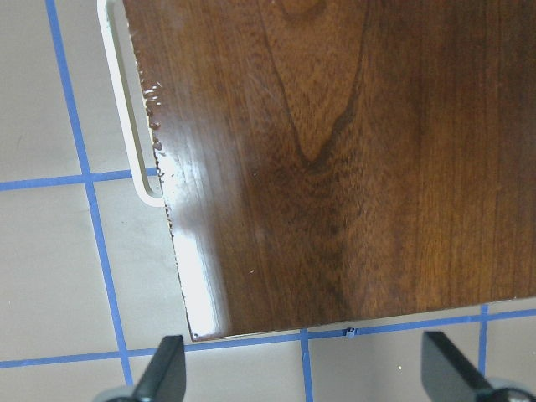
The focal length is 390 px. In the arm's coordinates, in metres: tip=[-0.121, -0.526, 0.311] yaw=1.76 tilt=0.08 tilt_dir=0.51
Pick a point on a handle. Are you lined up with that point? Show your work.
Handle: pixel (149, 197)
Going straight down, the gripper lands at: (285, 257)
Gap right in the image ~ -0.104 m
Gap up in the image ~ 0.035 m
Image right, in the arm's axes = (cos(yaw), sin(yaw)) = (cos(1.76), sin(1.76)) = (-0.188, 0.982)
Image up, in the arm's axes = (-sin(yaw), cos(yaw)) = (-0.982, -0.188)
Move = gap right * image right + gap up * image up = -0.104 * (-0.188, 0.982) + 0.035 * (-0.982, -0.188) = (-0.015, -0.109) m
New position = tip + move = (-0.121, -0.526) + (-0.015, -0.109) = (-0.136, -0.635) m
Distance to move = sqrt((-0.015)**2 + (-0.109)**2) = 0.110 m
Lined up (within 0.02 m)? 0.110 >= 0.02, so no
